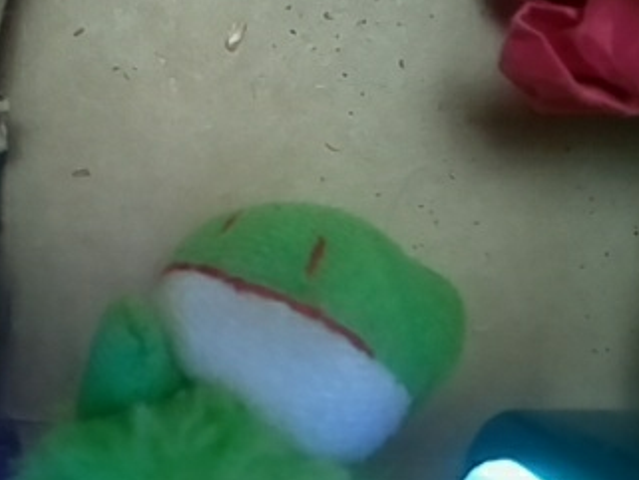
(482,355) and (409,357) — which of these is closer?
(409,357)

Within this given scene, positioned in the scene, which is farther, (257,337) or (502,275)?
(502,275)

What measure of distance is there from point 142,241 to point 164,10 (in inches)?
1.35

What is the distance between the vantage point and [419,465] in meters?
0.10

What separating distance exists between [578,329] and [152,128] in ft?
0.23

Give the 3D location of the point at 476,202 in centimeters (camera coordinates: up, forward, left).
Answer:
(0.6, 10.3, -2.3)

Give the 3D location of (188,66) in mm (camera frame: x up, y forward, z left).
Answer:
(26, 95, 19)

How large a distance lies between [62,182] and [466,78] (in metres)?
0.06

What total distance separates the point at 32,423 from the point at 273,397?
49mm

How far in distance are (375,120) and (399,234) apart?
1.7 cm

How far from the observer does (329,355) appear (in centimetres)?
7.1

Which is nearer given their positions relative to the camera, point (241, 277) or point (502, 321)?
point (241, 277)

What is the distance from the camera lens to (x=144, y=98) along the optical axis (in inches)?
3.73

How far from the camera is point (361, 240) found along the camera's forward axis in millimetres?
78

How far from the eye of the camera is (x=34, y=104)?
9.3 centimetres

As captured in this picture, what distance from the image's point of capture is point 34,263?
3.73 inches

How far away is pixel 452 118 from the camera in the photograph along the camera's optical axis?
0.10m

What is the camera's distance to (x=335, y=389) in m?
0.07

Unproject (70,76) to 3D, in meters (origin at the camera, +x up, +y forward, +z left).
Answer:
(0.024, 0.093, 0.036)

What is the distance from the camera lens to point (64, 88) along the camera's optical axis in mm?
93
